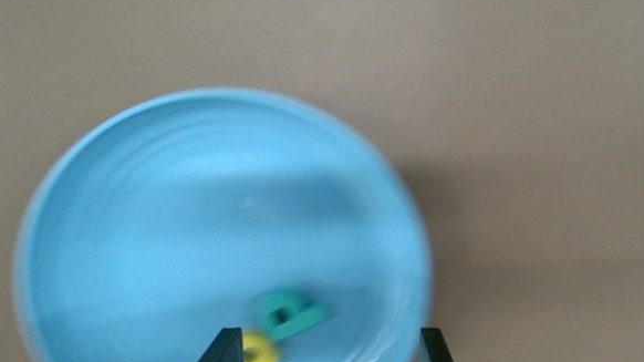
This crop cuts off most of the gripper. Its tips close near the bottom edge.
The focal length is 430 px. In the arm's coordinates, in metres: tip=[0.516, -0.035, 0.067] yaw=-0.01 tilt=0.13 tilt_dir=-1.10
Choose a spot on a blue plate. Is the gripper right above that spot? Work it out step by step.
Blue plate: pixel (207, 200)
Spot straight below the gripper: (330, 272)
Error right in the image ≈ -0.063 m
Error up in the image ≈ 0.041 m
Image right, in the arm's axes = (cos(yaw), sin(yaw)) = (cos(-0.01), sin(-0.01)) = (1.000, -0.010)
Image up, in the arm's axes = (-sin(yaw), cos(yaw)) = (0.010, 1.000)
Move = error right × image right + error up × image up = -0.063 × (1.000, -0.010) + 0.041 × (0.010, 1.000) = (-0.063, 0.042) m
Goal = tip + move = (0.516, -0.035) + (-0.063, 0.042) = (0.453, 0.007) m
Length of the move = √((-0.063)² + 0.042²) = 0.076 m
Lined up (within 0.02 m)? 0.076 ≥ 0.02, so no
